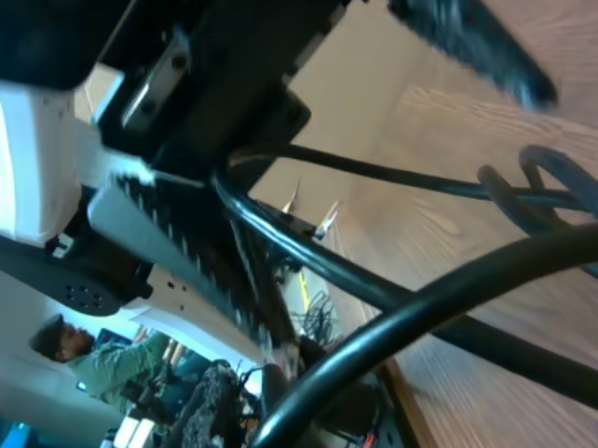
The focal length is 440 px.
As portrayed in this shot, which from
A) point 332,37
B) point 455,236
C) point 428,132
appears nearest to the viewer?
point 455,236

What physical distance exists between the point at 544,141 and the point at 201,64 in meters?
0.48

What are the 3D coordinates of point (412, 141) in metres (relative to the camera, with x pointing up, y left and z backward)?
(0.151, -0.204, -0.824)

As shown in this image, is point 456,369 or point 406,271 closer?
point 456,369

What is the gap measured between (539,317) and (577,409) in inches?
3.39

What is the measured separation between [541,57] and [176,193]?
0.58 metres

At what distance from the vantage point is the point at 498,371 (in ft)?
1.44

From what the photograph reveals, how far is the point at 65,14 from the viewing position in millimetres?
101

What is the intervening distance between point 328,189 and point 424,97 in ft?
1.01

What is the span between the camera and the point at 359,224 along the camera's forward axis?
899 millimetres

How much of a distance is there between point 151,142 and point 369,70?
0.90 m

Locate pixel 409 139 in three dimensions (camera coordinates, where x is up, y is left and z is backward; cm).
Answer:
(15.7, -20.3, -83.9)

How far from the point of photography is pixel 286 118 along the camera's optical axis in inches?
7.07

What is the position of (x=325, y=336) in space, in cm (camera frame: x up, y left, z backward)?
(-21.4, -4.9, -84.3)

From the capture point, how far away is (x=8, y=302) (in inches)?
177.34

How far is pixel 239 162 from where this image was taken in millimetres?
178

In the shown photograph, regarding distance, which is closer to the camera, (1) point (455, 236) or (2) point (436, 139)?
(1) point (455, 236)

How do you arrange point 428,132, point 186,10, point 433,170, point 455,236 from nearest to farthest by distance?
point 186,10
point 455,236
point 433,170
point 428,132

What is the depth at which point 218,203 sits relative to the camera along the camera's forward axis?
174 millimetres

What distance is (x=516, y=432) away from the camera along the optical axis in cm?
39.8

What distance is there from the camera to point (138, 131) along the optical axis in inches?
6.02

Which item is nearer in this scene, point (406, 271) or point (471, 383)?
point (471, 383)

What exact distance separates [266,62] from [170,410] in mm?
2076
